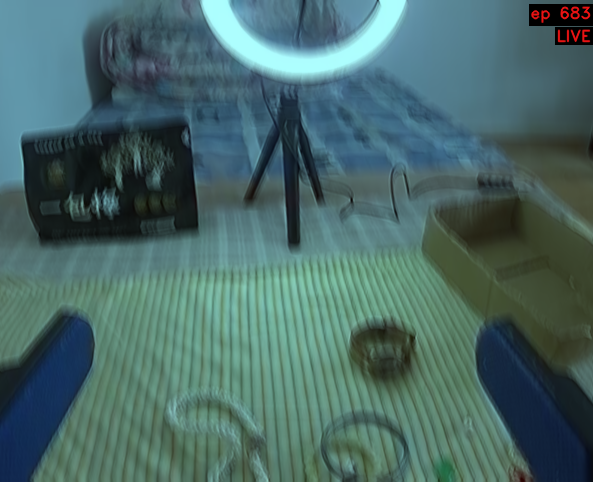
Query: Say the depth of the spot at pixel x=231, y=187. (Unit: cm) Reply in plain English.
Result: That's 74.1 centimetres.
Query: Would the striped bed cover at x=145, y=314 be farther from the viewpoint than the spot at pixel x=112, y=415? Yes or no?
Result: yes
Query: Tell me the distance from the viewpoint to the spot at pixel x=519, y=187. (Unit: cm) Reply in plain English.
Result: It's roughly 75.9 centimetres from the lens.
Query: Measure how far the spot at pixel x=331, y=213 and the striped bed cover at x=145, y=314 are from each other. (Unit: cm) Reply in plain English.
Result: The distance is about 31.9 centimetres.
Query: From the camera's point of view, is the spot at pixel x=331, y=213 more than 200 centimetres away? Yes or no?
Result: no
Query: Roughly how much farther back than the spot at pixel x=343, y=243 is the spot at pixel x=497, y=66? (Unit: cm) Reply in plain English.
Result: It's 123.1 centimetres deeper.
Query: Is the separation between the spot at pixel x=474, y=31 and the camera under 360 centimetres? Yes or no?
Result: yes
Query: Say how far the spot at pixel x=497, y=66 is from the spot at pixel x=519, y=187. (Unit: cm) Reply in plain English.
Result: Straight line: 136.5 centimetres.
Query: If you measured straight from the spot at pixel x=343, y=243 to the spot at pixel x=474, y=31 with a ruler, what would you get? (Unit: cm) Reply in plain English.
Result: About 160.8 centimetres.
